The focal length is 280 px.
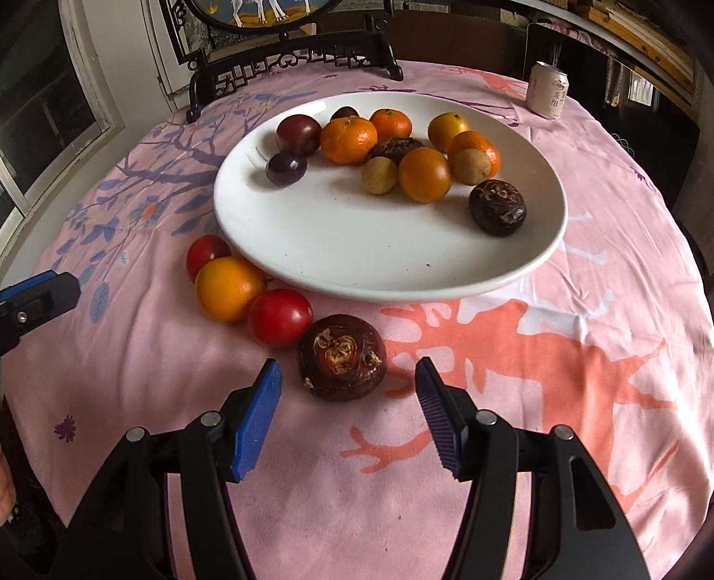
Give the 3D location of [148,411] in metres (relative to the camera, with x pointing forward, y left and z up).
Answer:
(0.118, 0.121, -0.071)

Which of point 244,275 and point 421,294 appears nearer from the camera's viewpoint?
point 421,294

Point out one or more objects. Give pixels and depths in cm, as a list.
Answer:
- dark brown wrinkly fruit (341, 363): 11.4 cm
- bench (293, 61): 38.6 cm

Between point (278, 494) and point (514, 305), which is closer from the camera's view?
point (278, 494)

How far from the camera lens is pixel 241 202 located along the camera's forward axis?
0.172m

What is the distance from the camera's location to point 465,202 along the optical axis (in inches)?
7.11

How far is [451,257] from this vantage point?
6.09 inches

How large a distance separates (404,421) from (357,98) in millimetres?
289

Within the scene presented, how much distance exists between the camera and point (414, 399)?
0.122 metres

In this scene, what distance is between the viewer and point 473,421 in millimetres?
74

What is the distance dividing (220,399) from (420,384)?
9.9 cm

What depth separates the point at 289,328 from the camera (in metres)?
0.124

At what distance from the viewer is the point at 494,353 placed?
13.0 cm

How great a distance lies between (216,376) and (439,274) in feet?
0.435

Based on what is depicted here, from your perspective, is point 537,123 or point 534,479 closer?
point 534,479

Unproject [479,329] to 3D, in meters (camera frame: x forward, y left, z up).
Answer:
(0.138, -0.065, -0.021)

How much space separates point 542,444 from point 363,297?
3.43 inches

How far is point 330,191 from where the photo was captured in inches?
7.65
